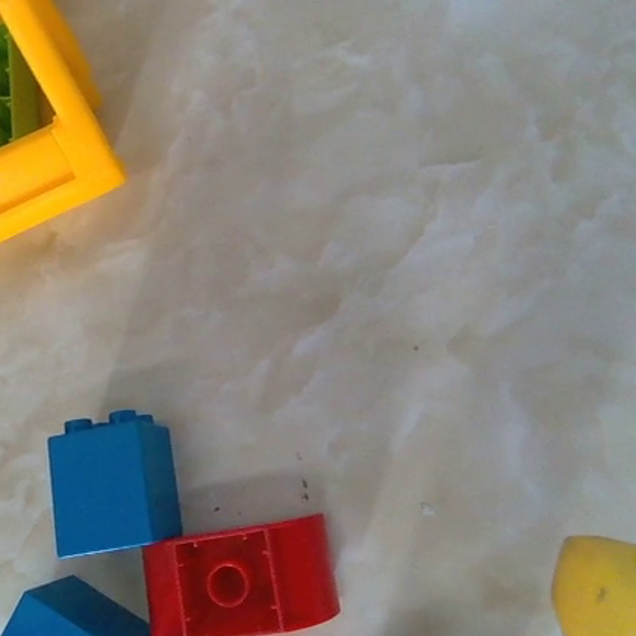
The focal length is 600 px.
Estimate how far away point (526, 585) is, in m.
0.189
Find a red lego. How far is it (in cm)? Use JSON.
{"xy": [256, 579], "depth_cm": 18.4}
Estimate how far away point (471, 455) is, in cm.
20.0
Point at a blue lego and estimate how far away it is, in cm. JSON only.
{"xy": [112, 468], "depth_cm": 18.8}
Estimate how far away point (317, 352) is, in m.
0.217
